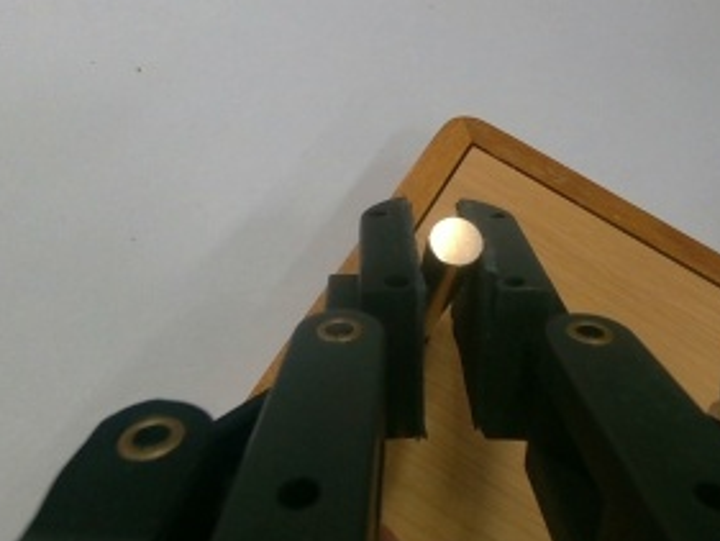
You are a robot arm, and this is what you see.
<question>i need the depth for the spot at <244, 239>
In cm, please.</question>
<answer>~14.0 cm</answer>
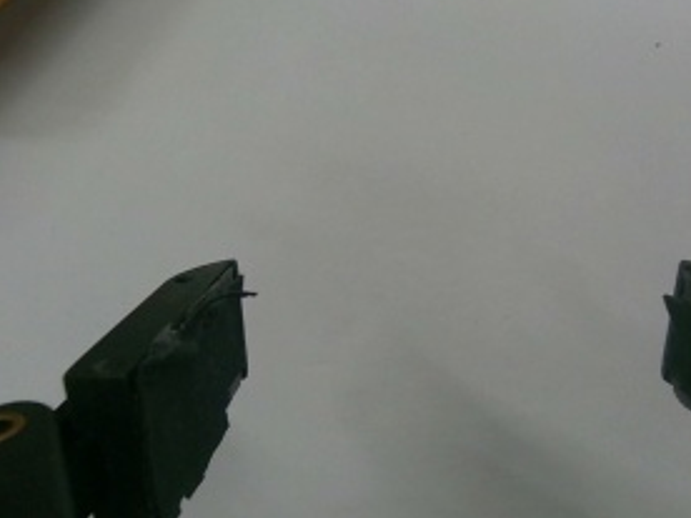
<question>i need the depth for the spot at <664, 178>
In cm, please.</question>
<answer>~17.3 cm</answer>
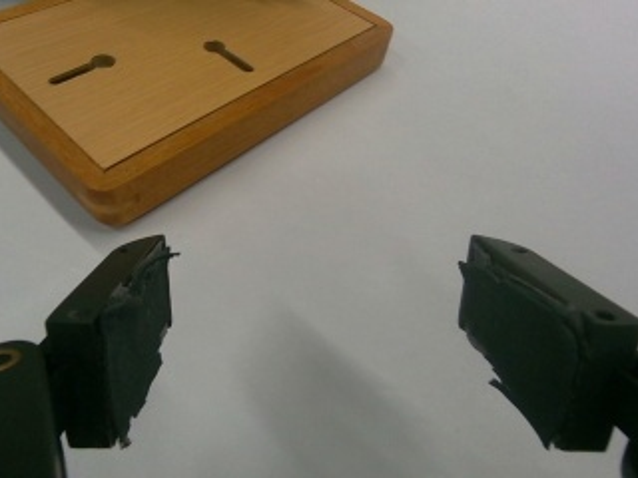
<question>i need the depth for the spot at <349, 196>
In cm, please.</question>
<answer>~17.9 cm</answer>
